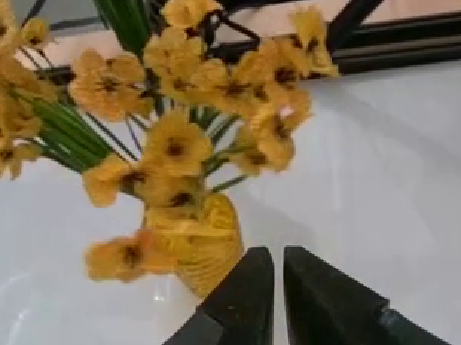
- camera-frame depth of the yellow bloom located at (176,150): 228 mm
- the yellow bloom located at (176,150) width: 29 mm
